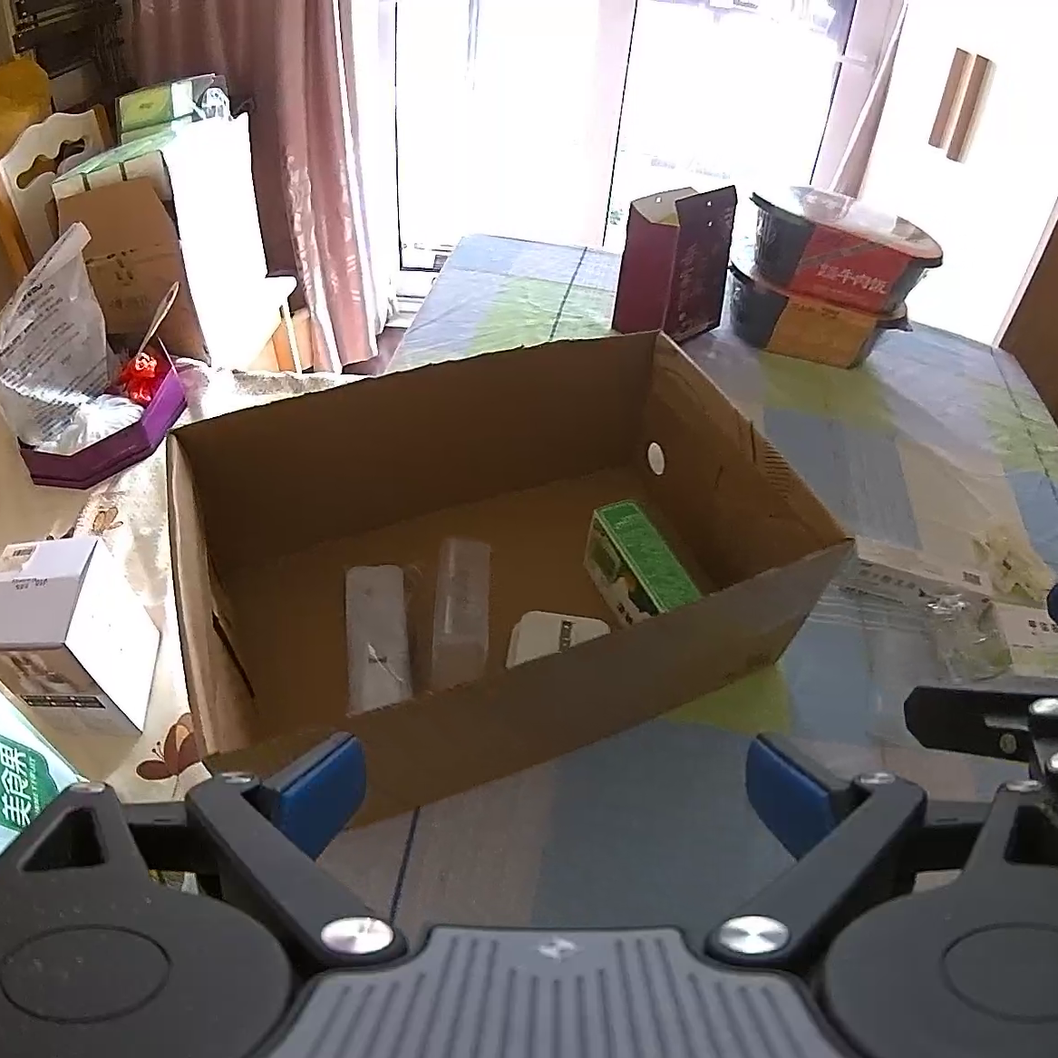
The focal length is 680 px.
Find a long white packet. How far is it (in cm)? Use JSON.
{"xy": [381, 649], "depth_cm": 39.8}
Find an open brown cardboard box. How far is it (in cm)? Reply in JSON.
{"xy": [425, 507], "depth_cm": 48.2}
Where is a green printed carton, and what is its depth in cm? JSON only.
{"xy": [644, 566], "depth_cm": 40.8}
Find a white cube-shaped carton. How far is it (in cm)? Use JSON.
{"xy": [62, 635], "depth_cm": 49.0}
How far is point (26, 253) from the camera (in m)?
0.868
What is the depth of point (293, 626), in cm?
41.8
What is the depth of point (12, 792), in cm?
37.0
